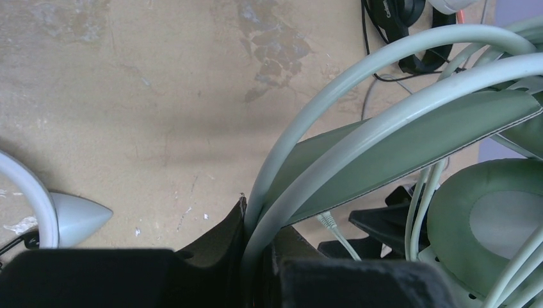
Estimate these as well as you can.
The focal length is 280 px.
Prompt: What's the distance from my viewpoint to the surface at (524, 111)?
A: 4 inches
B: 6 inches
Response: A

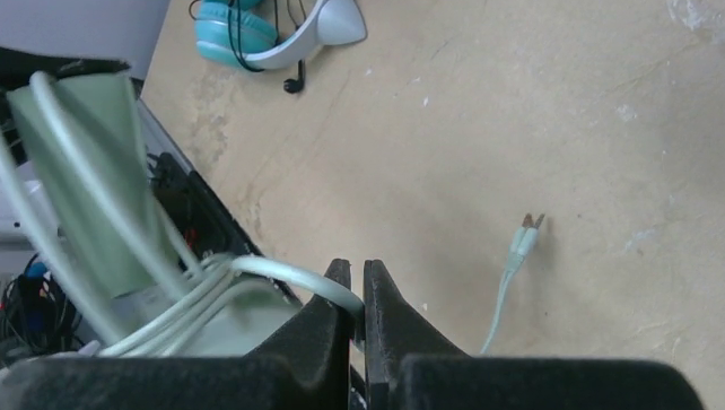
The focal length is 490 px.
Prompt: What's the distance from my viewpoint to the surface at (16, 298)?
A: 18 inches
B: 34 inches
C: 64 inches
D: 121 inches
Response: B

